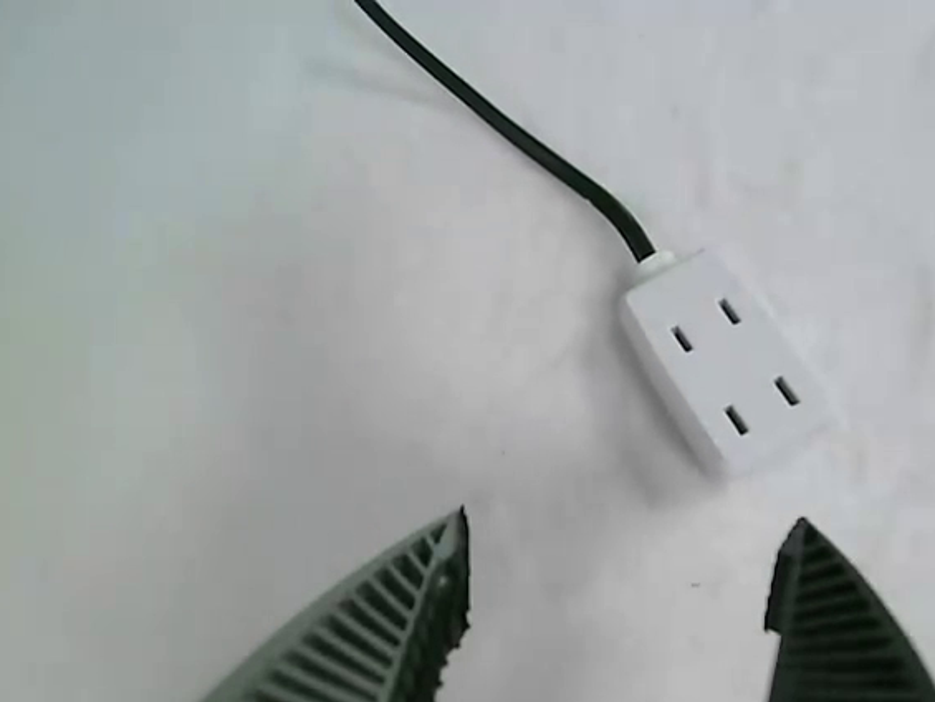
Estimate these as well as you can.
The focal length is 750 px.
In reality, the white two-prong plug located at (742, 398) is 3.0 cm wide.
